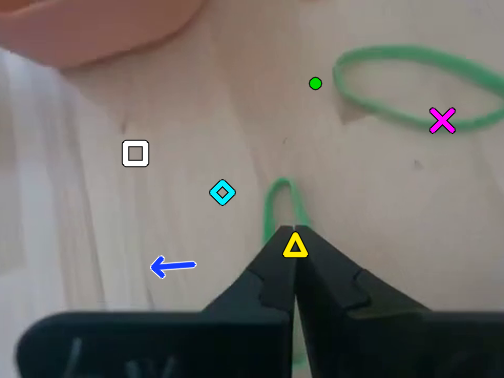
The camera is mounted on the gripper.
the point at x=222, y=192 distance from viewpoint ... 16.6 centimetres
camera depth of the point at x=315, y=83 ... 16.3 centimetres
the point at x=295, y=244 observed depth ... 9.2 centimetres
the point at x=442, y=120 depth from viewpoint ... 14.1 centimetres
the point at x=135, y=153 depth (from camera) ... 18.6 centimetres
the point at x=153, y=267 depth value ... 16.9 centimetres
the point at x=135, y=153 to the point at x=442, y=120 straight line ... 15.1 centimetres
